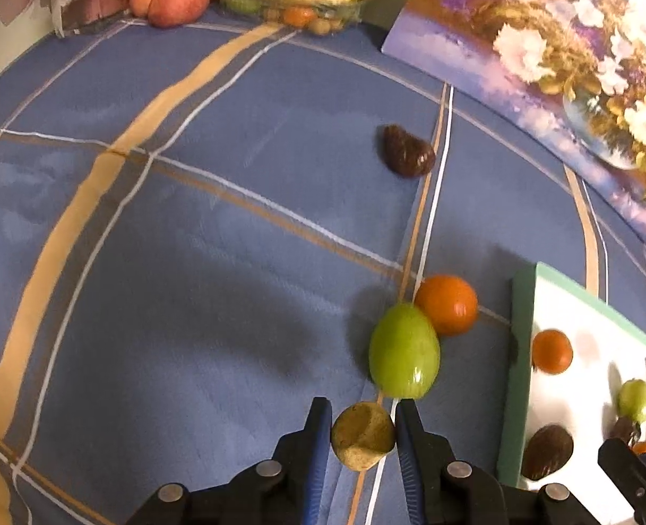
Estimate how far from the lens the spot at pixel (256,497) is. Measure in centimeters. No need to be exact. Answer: 6
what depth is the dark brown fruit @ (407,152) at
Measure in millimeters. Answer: 221
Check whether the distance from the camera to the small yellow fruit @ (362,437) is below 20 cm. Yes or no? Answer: yes
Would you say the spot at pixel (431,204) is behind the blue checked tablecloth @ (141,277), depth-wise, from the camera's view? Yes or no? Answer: yes
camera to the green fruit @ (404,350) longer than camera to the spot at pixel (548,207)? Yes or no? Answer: no
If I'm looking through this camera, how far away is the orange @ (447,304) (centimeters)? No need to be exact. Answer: 16
